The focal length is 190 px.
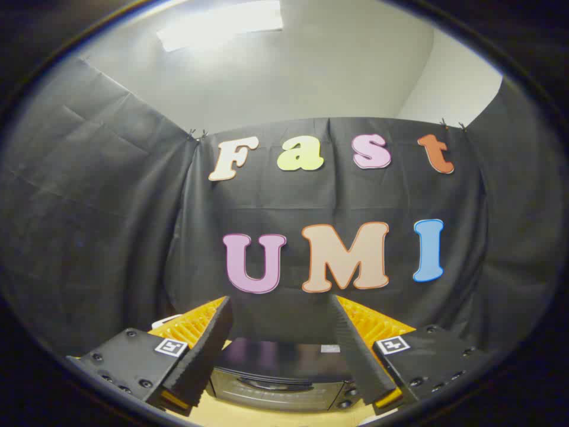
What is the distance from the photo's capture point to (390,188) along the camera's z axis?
2.509ft

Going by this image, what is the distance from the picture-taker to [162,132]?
34.92 inches

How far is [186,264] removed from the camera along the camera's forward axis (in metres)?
0.833

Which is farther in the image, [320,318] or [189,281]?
[189,281]

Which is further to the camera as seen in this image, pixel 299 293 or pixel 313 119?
pixel 313 119

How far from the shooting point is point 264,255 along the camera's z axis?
791 mm

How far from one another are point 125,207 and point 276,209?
68.9cm

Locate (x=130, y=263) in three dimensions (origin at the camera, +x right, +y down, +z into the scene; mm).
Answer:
(-662, 237, 612)

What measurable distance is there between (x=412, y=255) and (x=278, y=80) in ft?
6.617

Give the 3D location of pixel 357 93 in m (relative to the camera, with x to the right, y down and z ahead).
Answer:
(0.782, -1.488, 1.600)

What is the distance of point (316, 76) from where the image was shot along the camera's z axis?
1.466 m

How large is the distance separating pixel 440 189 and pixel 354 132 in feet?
1.842

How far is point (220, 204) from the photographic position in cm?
91.6

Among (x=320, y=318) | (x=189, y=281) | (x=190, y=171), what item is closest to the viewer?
(x=320, y=318)

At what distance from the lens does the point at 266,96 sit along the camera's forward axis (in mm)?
1674

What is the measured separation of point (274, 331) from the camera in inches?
26.62

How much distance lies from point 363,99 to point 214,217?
2.041 metres

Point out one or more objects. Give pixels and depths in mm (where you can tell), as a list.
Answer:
- bright ceiling light [220, 24]
- pale wooden tabletop [268, 418]
- creased black cloth wall [96, 237]
- plain white wall [285, 77]: 1478 mm
